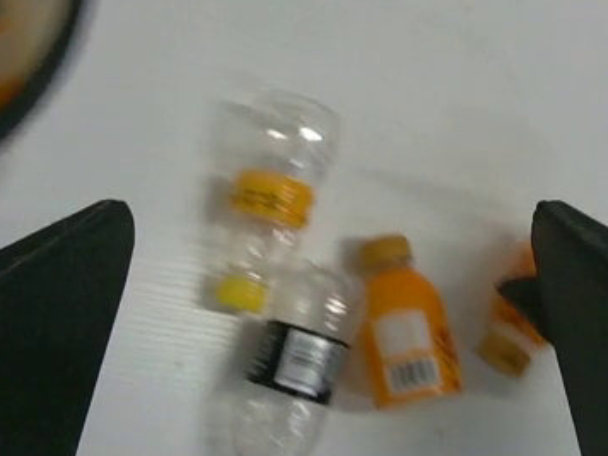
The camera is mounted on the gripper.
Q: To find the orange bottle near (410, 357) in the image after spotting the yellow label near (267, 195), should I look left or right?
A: right
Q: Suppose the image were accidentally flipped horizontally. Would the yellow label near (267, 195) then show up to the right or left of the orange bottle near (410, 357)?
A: right
